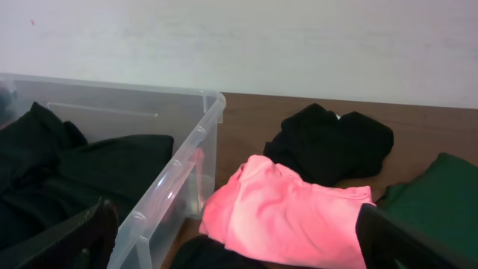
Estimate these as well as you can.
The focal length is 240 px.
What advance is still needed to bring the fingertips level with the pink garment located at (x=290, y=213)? about 11.4 cm
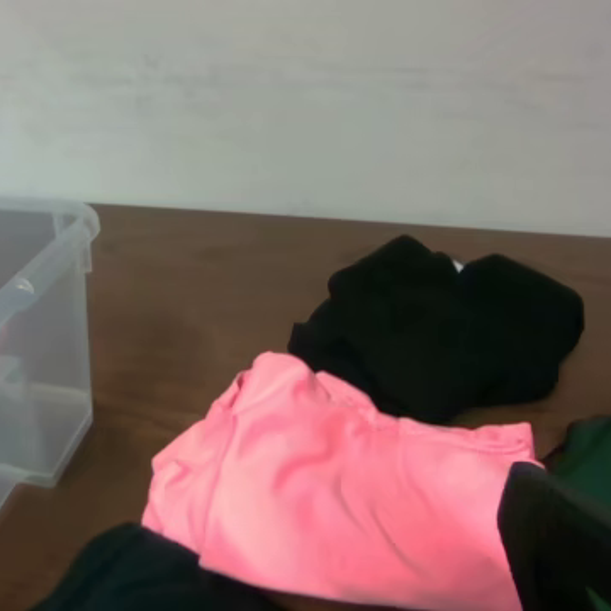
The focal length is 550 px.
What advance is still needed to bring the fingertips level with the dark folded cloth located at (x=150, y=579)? about 9.1 cm
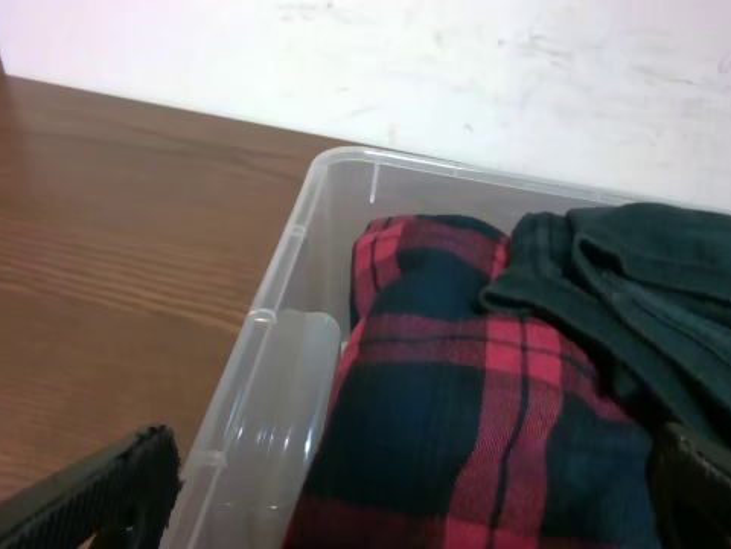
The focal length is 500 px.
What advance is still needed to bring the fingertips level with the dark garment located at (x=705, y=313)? about 7.2 cm
